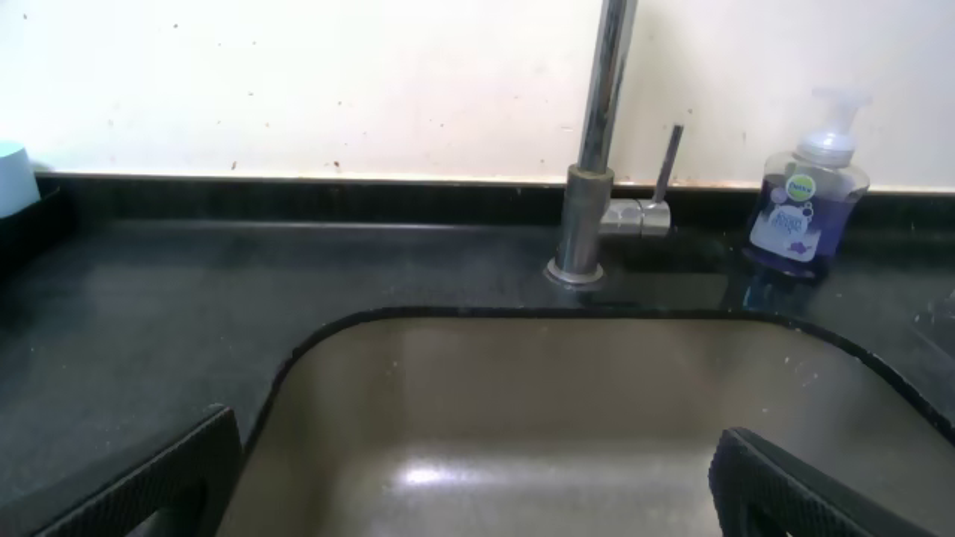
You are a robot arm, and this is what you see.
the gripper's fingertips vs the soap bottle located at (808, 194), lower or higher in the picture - Lower
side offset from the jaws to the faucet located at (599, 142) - 87 millimeters to the right
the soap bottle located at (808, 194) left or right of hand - Right
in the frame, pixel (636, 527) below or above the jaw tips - Below
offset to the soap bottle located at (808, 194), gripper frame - 275 millimeters to the right, 60 millimeters down, 330 millimeters forward
